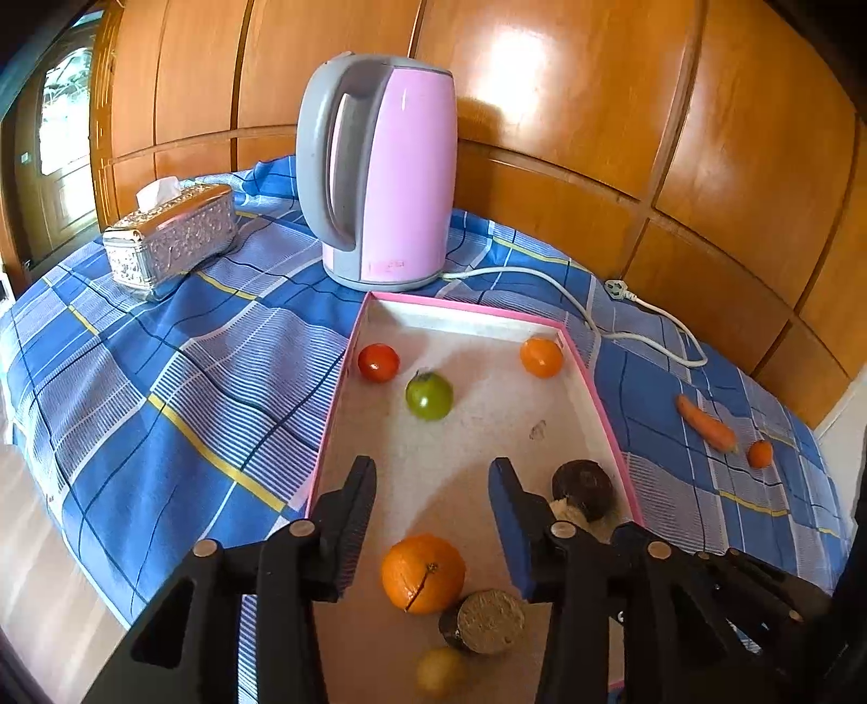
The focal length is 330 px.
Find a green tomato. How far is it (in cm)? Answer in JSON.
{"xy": [429, 397], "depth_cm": 21.1}
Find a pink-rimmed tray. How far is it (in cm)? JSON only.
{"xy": [590, 390], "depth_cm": 24.5}
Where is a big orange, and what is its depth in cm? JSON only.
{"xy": [422, 573], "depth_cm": 12.8}
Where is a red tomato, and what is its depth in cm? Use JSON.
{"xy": [378, 362], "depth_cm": 23.7}
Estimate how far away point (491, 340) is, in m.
0.305
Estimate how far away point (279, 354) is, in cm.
25.2
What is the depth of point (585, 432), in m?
0.241
